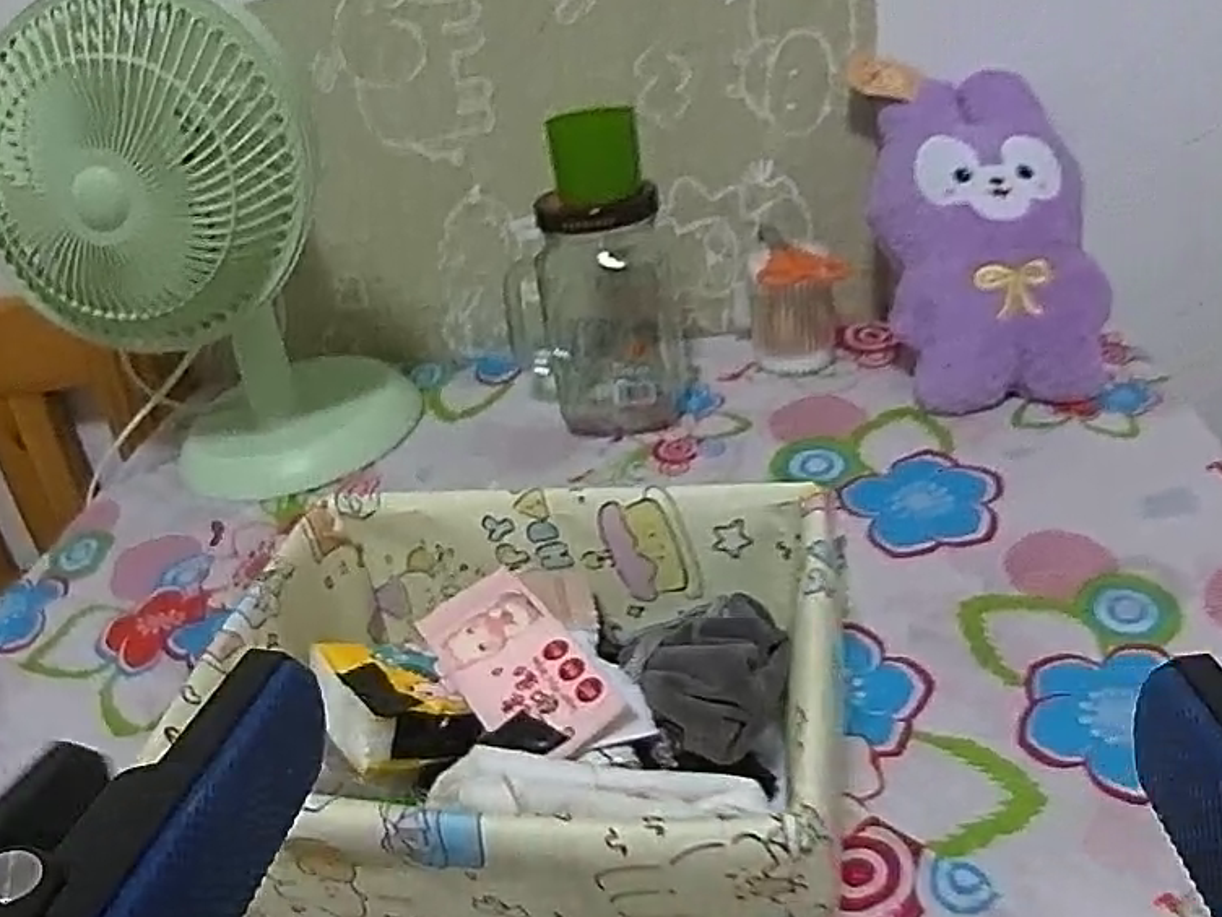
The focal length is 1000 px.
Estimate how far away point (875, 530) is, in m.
0.487
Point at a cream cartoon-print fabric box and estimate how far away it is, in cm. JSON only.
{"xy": [558, 909], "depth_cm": 23.4}
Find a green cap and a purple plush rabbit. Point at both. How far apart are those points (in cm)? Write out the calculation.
Green cap: at (595, 155), depth: about 54.2 cm
Purple plush rabbit: at (988, 243), depth: about 57.0 cm
Offset across the image: about 23.0 cm
Depth offset = 57.0 - 54.2 = 2.8 cm
Distance = sqrt(offset across the image^2 + depth offset^2) = sqrt(23.0^2 + 2.8^2) = 23.2 cm
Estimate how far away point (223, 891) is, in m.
0.076
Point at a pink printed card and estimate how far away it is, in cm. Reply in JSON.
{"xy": [525, 649], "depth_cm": 30.8}
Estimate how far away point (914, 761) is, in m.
0.349
